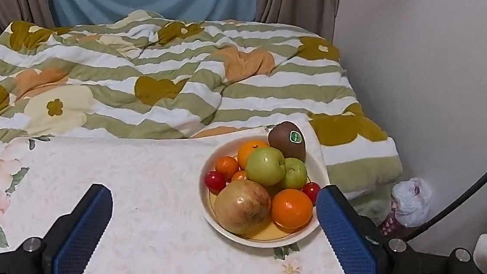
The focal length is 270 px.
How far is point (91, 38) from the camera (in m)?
1.067
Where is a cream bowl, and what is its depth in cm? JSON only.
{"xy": [319, 169], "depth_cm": 38.8}
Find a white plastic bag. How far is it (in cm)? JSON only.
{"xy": [409, 196], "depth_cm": 62.4}
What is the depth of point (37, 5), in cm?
126.8
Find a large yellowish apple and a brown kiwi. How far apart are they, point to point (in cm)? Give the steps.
Large yellowish apple: pixel (243, 206), depth ≈ 30.4 cm
Brown kiwi: pixel (286, 140), depth ≈ 38.9 cm
Gap in the image plane ≈ 10.3 cm
Depth gap = 38.9 − 30.4 = 8.5 cm
Total distance = √(gap in the image plane² + depth gap²) = √(10.3² + 8.5²) = 13.4 cm
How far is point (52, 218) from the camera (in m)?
0.356
